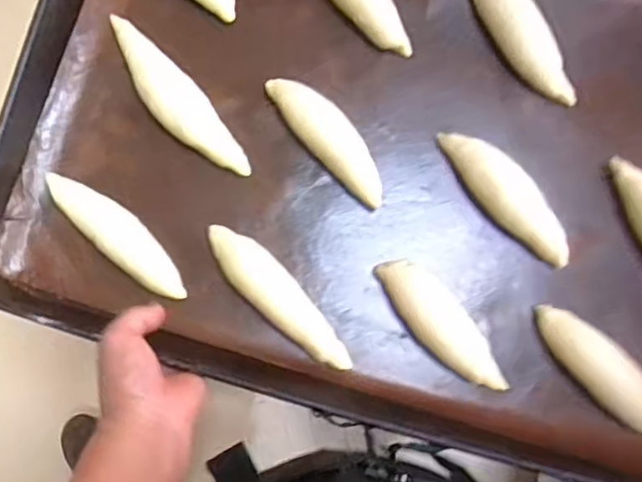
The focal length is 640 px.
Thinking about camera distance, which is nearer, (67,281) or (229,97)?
(67,281)

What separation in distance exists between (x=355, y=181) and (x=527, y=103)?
15.5cm

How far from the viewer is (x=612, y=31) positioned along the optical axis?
57.2 centimetres

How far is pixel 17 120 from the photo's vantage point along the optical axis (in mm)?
474

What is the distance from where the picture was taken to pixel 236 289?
0.493 m

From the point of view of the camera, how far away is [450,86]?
540 millimetres

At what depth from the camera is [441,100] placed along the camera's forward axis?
54.1 cm

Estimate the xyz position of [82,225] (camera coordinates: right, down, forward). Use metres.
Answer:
(-0.184, -0.012, 0.484)

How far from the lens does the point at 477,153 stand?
1.666 feet

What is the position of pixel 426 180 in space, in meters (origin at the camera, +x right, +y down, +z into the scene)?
(0.084, -0.049, 0.524)

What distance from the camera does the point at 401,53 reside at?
528 mm

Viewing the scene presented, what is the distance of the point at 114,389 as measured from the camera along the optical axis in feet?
1.289

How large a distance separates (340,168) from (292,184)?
0.046m

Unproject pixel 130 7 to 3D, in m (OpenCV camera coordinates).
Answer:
(-0.159, -0.194, 0.525)

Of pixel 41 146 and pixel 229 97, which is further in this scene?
pixel 229 97

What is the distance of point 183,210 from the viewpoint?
1.671 ft

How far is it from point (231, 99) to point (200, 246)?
132 mm

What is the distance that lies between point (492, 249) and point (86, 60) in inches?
14.19

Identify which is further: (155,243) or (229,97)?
(229,97)

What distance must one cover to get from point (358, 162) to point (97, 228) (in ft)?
0.680

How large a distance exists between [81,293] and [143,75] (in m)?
0.177
